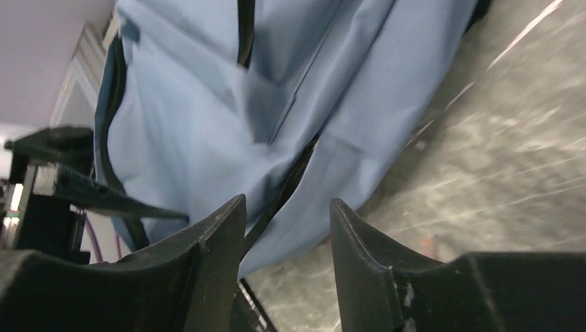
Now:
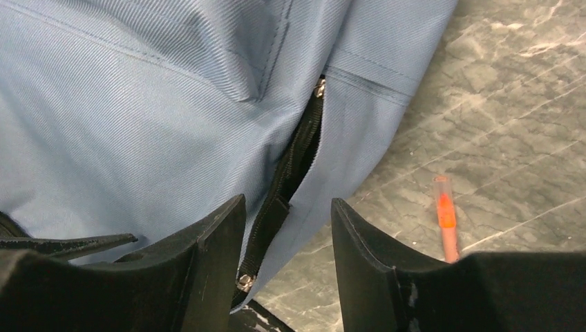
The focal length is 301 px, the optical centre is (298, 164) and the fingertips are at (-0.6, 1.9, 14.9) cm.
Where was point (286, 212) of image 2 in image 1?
[268, 224]
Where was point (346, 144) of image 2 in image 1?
[326, 188]
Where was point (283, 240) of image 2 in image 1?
[265, 244]
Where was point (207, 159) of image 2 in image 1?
[234, 176]
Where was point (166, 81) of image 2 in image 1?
[221, 120]
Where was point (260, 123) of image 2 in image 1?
[268, 159]
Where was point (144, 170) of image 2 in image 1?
[198, 174]
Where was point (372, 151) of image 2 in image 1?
[350, 198]
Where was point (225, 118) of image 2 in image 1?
[249, 151]
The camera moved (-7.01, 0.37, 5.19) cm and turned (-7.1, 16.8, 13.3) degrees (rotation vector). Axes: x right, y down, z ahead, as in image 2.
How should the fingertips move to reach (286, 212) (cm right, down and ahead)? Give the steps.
Same point in image 1: (268, 224)
Lens distortion: small
Without the rotation = (268, 224) rotated by (7.1, -16.8, -13.3) degrees = (187, 205)
Parallax in x = 187 − 286 = -99 px
Pixels from centre = 187 − 298 = -111 px
Depth = (focal length × move right − pixels from centre × move ahead) ÷ parallax = (301 × (-7.01) − (-111) × 5.19) ÷ (-99) = (-2110.01 − (-576.09)) ÷ (-99) = -1533.92 ÷ (-99) = 15.5 cm
Right of the camera = (x − centre x) × depth ÷ focal length = (286 − 298) × 15.5 ÷ 301 = -0.6 cm
Down from the camera = (y − centre y) × depth ÷ focal length = (212 − 164) × 15.5 ÷ 301 = 2.5 cm
Offset = (right, down, depth) − fingertips = (-0.6, 2.5, 15.5) − (-0.6, 1.9, 14.9) = (0.0, 0.6, 0.6) cm
Would closing now pinch that exact spot? yes
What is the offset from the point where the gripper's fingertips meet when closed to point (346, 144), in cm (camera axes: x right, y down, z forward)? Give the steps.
Same point in image 1: (326, 188)
Lens distortion: small
Without the rotation = (326, 188) rotated by (7.1, -16.8, -13.3) degrees = (238, 154)
Parallax in x = 238 − 346 = -108 px
Pixels from centre = 238 − 298 = -60 px
Depth = (focal length × move right − pixels from centre × move ahead) ÷ parallax = (301 × (-7.01) − (-60) × 5.19) ÷ (-108) = (-2110.01 − (-311.4)) ÷ (-108) = -1798.61 ÷ (-108) = 16.7 cm
Right of the camera = (x − centre x) × depth ÷ focal length = (346 − 298) × 16.7 ÷ 301 = 2.7 cm
Down from the camera = (y − centre y) × depth ÷ focal length = (144 − 164) × 16.7 ÷ 301 = -1.1 cm
Offset = (right, down, depth) − fingertips = (2.7, -1.1, 16.7) − (-0.6, 1.9, 14.9) = (3.3, -3.0, 1.8) cm
Would closing now pinch that exact spot? no
